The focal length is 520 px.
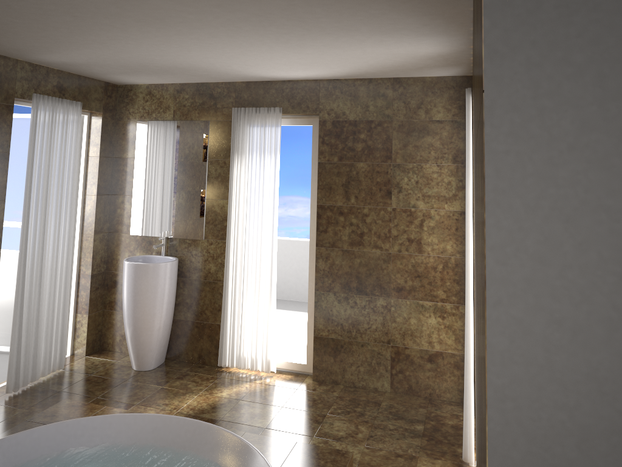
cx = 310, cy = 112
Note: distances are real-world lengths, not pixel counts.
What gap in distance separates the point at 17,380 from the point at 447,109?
387cm

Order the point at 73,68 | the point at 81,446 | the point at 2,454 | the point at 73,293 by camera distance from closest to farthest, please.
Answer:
the point at 2,454
the point at 81,446
the point at 73,68
the point at 73,293

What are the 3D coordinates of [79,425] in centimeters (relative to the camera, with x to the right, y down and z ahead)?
(-136, 184, 309)

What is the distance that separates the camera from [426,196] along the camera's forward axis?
13.8 feet

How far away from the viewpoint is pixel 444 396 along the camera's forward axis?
13.1 feet

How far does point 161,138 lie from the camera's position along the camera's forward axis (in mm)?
4954

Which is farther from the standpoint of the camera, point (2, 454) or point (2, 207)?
point (2, 207)

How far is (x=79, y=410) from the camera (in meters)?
3.41

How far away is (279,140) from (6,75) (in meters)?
2.18

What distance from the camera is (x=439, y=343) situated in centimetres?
404

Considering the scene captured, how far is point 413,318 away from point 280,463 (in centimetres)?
162

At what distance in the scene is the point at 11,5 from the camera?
267 centimetres

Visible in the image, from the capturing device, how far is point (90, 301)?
4.78 metres

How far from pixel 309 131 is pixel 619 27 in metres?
19.3

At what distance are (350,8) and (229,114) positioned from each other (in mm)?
2468

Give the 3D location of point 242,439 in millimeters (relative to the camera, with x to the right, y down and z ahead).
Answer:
(-381, 1821, 2930)

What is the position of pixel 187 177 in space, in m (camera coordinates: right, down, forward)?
(-1.13, 0.59, 4.83)

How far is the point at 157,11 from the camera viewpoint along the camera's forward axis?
2.70 m

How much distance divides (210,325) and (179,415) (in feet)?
3.27

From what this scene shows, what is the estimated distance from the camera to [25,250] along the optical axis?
13.2 feet

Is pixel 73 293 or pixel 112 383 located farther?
pixel 73 293

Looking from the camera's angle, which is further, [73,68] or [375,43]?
[73,68]

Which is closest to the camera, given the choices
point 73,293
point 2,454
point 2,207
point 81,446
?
point 2,454
